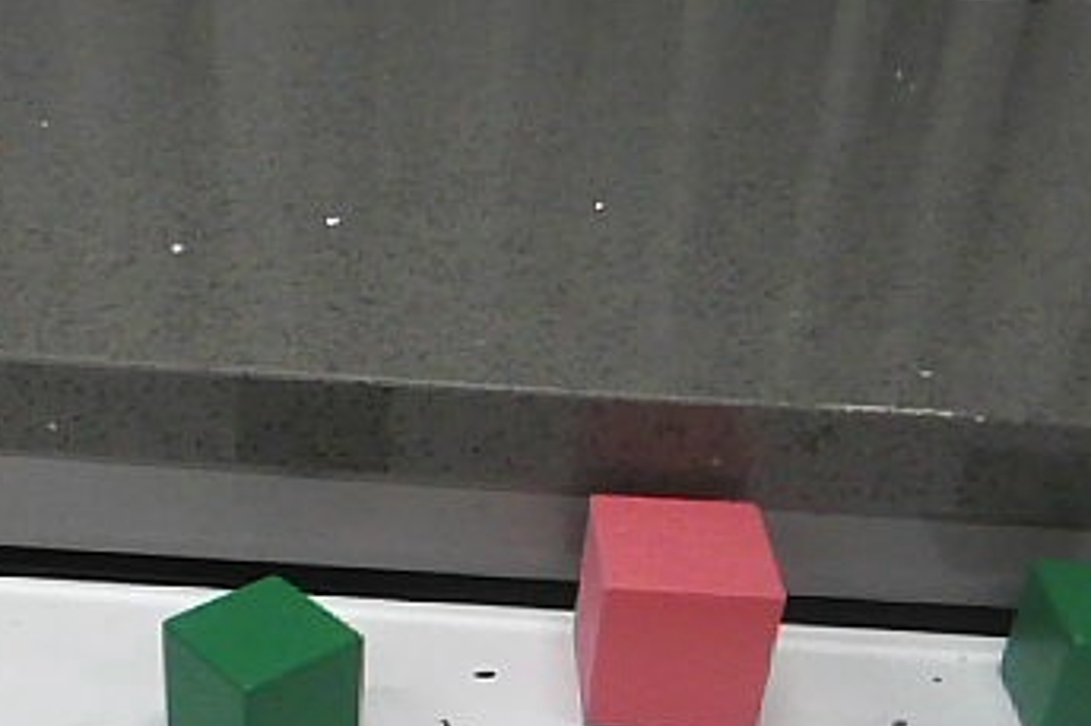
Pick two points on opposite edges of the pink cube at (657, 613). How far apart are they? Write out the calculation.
Actual size ≈ 6.6 cm
Edge pixels: (579, 608), (778, 622)
Apparent size = √((778 - 579)² + (622 - 608)²) = 199 px
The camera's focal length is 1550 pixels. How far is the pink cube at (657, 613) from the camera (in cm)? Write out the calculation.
Depth = focal length × actual size / apparent size = 1550 × 6.6 / 199 = 51.4 cm
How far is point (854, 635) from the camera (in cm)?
59.2
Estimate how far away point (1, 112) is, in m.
0.79
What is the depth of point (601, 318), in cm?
60.4
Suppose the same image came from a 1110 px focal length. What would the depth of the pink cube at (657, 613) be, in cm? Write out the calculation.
Depth = focal length × actual size / apparent size = 1110 × 6.6 / 199 = 36.8 cm
